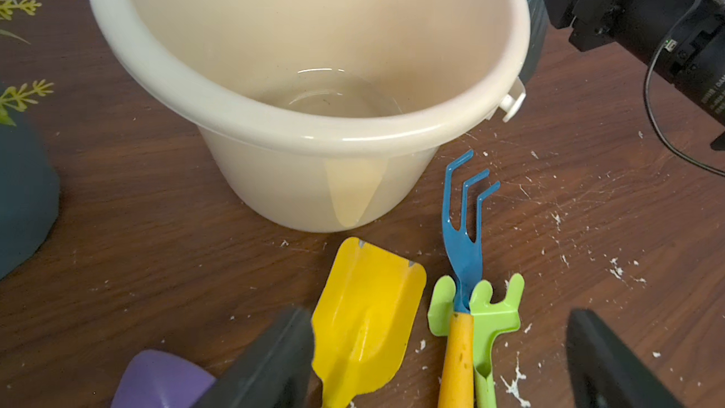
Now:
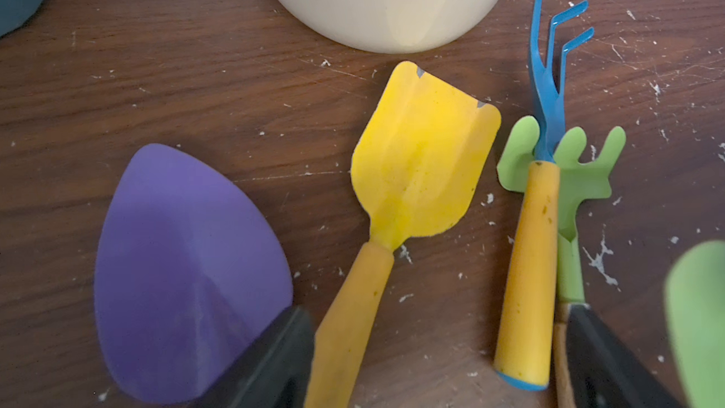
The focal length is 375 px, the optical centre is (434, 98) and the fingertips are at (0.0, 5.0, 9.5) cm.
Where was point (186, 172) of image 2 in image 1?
[171, 372]
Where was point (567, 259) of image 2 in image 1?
[483, 394]
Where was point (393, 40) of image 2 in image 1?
[338, 224]
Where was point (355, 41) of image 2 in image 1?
[307, 228]
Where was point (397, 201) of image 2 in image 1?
[345, 362]
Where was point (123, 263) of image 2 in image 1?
out of view
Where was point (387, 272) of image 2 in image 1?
out of view
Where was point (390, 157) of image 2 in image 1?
[338, 323]
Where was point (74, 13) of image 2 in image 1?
[75, 233]
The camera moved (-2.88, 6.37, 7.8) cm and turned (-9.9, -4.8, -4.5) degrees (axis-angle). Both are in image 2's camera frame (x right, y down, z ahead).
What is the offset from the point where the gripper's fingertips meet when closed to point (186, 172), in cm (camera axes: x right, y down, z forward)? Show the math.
In image 1: (171, 372)
Lens distortion: small, but non-square pixels can throw off triangulation
Estimated depth ≈ 17.6 cm
Right of the camera ≈ -11.7 cm
Down from the camera ≈ 3.2 cm
From the fingertips = (right, down, depth) - fingertips = (-11.7, 3.2, 17.6) - (0.0, 5.0, 9.5) = (-11.7, -1.8, 8.1) cm
Is that point where the fingertips would close? no
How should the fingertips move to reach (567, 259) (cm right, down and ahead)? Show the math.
In image 1: (483, 394)
Lens distortion: small
Corrected for the turn = (483, 394) rotated by (9.9, 4.8, 4.5) degrees = (489, 307)
Disparity in x = 489 - 567 = -78 px
Pixels from centre = 489 - 434 = 55 px
Depth = (focal length · move right - pixels from centre · move ahead) / disparity = (375 · (-2.88) - 55 · 7.8) / (-78) = (-1080 - 429) / (-78) = -1509 / (-78) = 19.3 cm
Right of the camera ≈ 6.9 cm
Down from the camera ≈ 7.8 cm
From the fingertips = (right, down, depth) - fingertips = (6.9, 7.8, 19.3) - (0.0, 5.0, 9.5) = (6.9, 2.8, 9.8) cm
Is that point where the fingertips would close? no
